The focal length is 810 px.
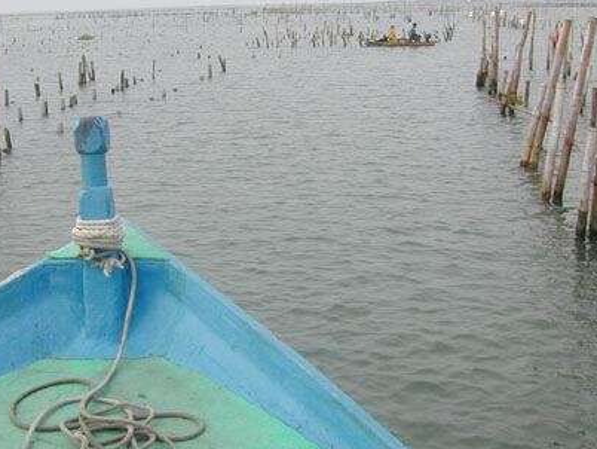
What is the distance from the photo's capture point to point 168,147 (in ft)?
82.4

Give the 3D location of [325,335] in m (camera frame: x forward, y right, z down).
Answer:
(10.90, 0.37, 1.48)

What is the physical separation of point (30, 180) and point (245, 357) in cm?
1722

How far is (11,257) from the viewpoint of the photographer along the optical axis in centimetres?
1454

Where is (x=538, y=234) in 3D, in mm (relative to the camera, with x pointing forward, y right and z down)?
(15024, 4387, 175)

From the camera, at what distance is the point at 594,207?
13981 mm

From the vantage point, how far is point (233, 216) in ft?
55.4

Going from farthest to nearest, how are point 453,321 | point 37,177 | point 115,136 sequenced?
point 115,136 → point 37,177 → point 453,321

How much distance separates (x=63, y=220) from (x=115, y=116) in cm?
1600

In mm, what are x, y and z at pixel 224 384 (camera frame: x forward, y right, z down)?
(5004, -456, 987)

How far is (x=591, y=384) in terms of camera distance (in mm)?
9564

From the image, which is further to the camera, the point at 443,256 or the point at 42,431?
the point at 443,256

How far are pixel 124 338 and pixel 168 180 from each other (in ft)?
51.4

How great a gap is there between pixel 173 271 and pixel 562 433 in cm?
506

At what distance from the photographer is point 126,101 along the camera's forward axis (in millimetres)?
36653

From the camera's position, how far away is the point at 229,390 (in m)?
4.96

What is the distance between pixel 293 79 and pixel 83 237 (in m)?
39.8

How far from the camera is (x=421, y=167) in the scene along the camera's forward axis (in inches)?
830

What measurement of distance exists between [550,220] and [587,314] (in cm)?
455

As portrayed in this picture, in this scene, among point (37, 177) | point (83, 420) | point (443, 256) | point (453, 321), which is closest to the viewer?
point (83, 420)

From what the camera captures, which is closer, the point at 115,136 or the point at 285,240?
the point at 285,240

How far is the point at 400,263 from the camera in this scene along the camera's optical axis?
13509 mm

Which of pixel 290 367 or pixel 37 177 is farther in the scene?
pixel 37 177
